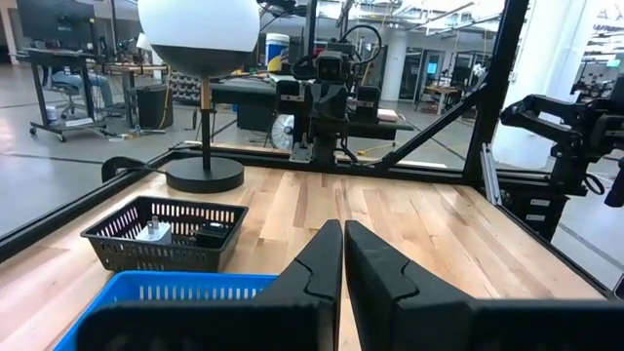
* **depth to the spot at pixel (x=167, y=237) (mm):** 437
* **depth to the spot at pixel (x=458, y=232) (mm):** 648
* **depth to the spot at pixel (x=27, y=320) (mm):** 336
